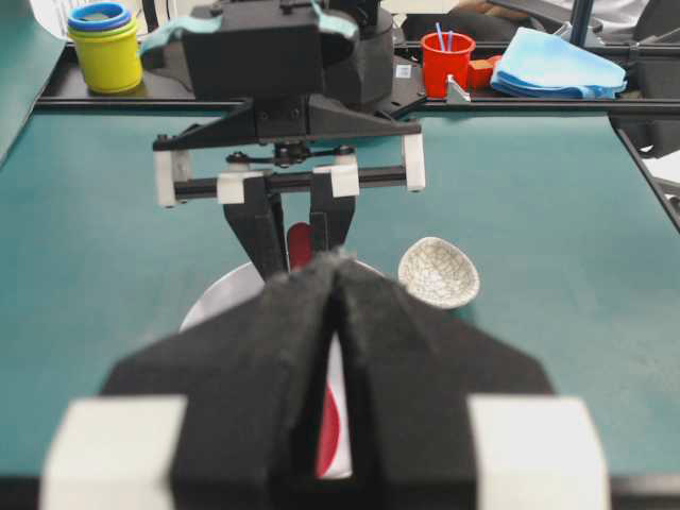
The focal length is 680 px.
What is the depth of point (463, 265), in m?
0.552
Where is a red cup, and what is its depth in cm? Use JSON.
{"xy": [444, 62], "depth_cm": 83.0}
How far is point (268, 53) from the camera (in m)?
0.301
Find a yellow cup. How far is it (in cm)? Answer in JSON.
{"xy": [103, 48], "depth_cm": 81.1}
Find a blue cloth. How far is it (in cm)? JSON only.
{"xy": [563, 64], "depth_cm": 88.3}
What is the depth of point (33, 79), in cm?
82.3
